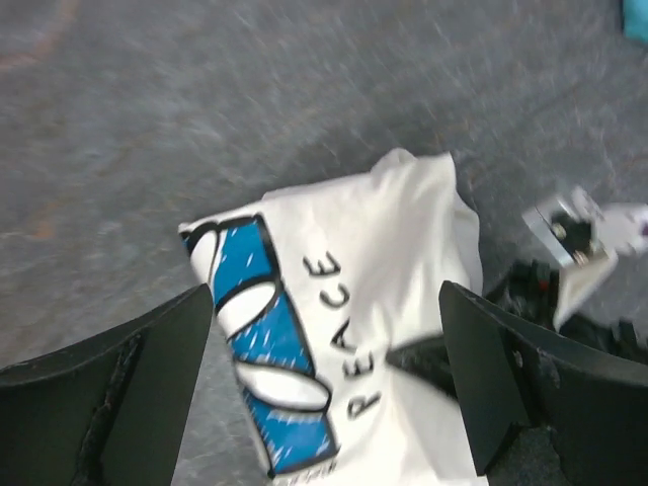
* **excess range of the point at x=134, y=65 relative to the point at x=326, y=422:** 4.8 cm
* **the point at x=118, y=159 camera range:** 34.6 cm
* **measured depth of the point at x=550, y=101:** 36.7 cm
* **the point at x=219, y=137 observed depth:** 35.1 cm
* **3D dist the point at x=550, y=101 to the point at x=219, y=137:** 30.7 cm
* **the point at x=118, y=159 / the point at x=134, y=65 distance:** 8.5 cm
